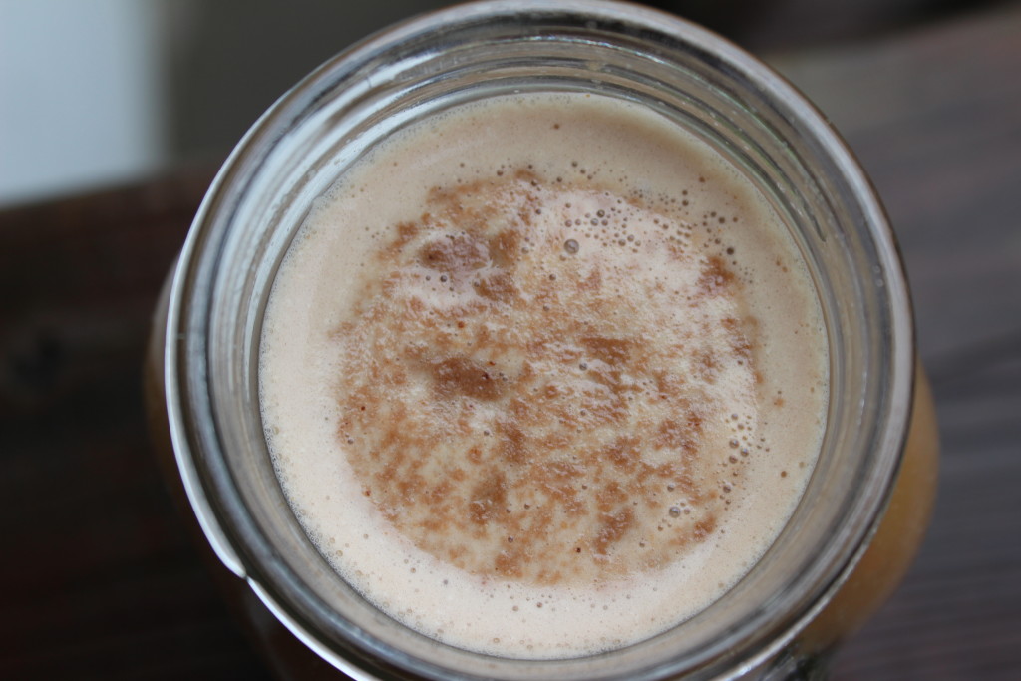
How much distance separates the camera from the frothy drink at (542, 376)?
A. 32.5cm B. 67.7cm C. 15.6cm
C
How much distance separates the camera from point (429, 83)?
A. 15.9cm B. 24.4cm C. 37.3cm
A
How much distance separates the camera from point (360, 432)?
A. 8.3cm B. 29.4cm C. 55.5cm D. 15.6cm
D
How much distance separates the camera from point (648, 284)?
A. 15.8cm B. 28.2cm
A
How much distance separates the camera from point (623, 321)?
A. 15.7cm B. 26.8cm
A
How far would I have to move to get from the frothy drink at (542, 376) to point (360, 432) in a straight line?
2.0cm.
